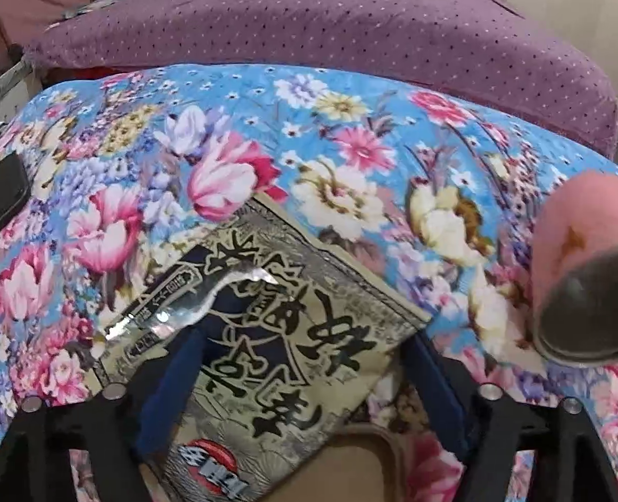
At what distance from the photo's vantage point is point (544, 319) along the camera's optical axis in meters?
0.097

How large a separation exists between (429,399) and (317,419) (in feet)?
0.113

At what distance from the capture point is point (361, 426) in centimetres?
9.6

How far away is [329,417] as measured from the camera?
88 millimetres

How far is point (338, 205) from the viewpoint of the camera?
0.482 ft

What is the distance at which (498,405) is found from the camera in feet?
0.207

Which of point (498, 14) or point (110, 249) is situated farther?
point (498, 14)

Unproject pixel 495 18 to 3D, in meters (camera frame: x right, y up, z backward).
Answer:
(0.506, 0.614, -0.562)

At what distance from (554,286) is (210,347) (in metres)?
0.122

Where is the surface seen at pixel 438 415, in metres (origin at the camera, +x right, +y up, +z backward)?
(0.036, -0.046, -0.074)

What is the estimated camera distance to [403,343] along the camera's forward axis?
105 mm

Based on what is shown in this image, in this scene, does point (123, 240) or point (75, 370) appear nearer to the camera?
point (75, 370)

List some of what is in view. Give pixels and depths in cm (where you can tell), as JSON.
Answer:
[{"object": "printed foil snack wrapper", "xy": [278, 357], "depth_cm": 9.7}, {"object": "pink mug", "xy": [602, 275]}]

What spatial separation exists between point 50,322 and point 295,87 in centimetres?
20.6

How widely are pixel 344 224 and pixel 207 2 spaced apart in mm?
838

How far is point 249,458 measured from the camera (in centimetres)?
8.0

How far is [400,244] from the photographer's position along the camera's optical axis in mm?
136
